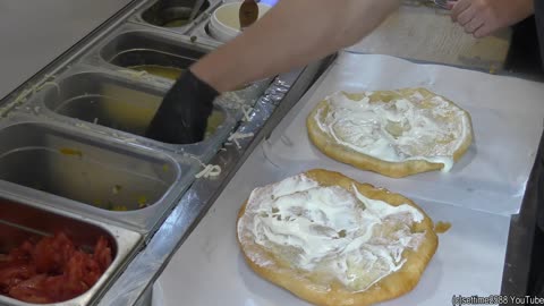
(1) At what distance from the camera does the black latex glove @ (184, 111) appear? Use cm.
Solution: Roughly 125.9 centimetres.
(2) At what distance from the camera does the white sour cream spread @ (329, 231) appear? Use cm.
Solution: Roughly 117.7 centimetres.
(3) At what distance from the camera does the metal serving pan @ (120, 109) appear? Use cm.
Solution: Roughly 139.9 centimetres.
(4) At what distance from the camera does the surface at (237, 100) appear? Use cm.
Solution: Roughly 135.2 centimetres.
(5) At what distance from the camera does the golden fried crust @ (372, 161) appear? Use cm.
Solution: Roughly 128.7 centimetres.
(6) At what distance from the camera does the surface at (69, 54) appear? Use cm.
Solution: Roughly 140.0 centimetres.
